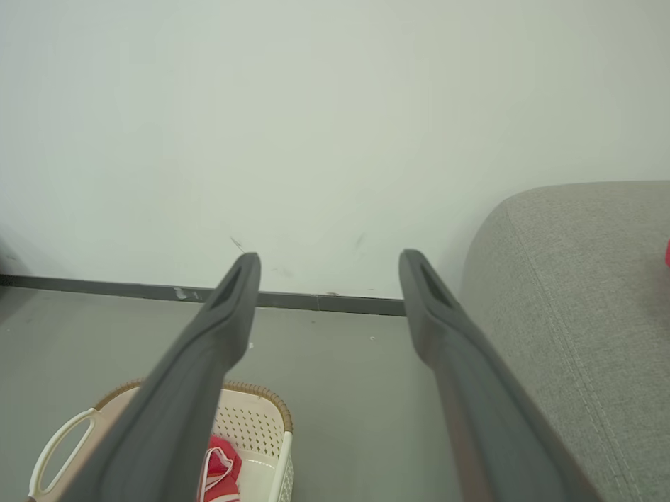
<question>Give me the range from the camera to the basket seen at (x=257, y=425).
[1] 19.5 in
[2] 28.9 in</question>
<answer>[1]</answer>
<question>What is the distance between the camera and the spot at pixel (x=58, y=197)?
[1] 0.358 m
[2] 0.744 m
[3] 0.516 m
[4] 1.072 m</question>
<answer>[2]</answer>
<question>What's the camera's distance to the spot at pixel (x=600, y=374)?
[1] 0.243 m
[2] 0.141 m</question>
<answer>[1]</answer>
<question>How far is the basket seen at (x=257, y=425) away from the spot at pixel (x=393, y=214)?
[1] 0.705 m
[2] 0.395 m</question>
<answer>[2]</answer>
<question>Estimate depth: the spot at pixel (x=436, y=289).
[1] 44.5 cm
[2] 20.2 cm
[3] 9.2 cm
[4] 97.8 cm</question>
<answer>[3]</answer>
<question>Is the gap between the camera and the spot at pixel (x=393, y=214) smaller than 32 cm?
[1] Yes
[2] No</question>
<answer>[2]</answer>
